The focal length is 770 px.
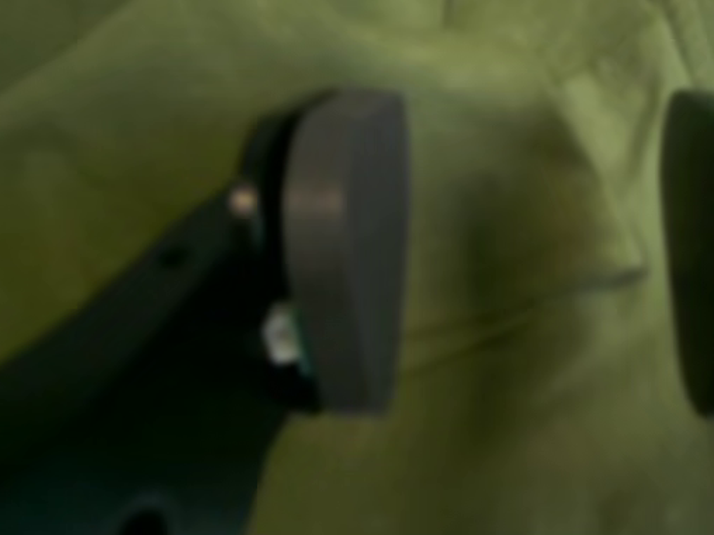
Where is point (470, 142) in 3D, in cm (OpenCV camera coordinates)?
(2.2, -2.4, 14.6)

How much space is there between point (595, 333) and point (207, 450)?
3.28 inches

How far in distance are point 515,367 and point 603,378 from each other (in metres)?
0.017

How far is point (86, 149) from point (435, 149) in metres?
0.062

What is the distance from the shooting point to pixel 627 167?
139mm

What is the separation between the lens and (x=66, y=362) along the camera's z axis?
0.074m

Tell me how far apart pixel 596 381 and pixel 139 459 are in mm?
94

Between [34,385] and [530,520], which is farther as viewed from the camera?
[530,520]

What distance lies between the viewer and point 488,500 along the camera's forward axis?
5.96 inches

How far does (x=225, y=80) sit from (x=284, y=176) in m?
0.058

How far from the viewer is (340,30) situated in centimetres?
14.8

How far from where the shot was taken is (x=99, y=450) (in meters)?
0.069

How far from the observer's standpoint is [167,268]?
0.086m

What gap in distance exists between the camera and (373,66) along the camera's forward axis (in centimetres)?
14.7

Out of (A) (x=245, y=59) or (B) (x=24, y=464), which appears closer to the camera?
(B) (x=24, y=464)

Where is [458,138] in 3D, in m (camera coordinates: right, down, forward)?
(0.020, -0.025, 0.146)

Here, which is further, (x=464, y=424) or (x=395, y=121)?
(x=464, y=424)

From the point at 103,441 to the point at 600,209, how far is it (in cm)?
9.9

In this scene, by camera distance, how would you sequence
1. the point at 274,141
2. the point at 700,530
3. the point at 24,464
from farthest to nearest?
the point at 700,530
the point at 274,141
the point at 24,464

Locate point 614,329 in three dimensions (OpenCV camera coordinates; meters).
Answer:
(0.049, 0.012, 0.142)

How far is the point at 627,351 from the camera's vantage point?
142mm

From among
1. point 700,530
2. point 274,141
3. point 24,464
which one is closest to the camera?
point 24,464

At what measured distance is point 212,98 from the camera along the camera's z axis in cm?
14.2
